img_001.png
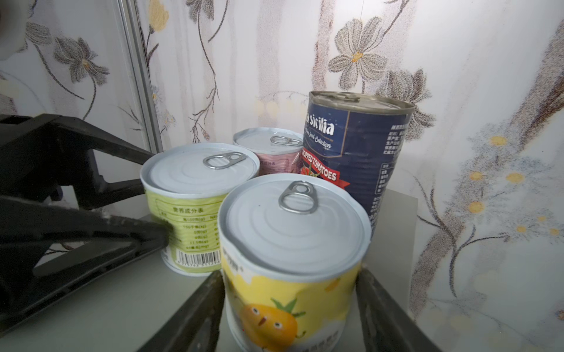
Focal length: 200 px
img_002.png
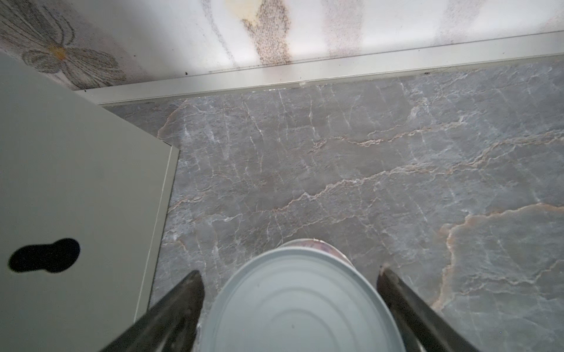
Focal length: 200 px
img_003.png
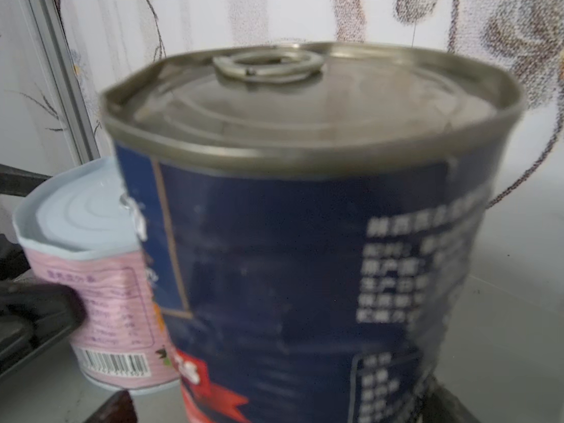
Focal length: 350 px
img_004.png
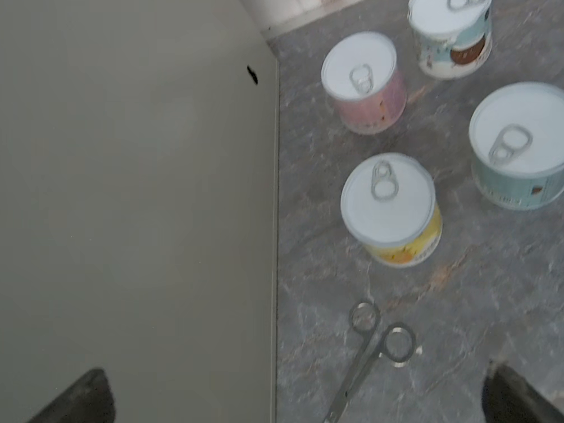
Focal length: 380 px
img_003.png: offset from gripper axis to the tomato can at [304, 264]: 0.004m to the right / 0.061m up.
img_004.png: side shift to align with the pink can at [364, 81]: 0.069m to the right.
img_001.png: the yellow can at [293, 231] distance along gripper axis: 0.007m.
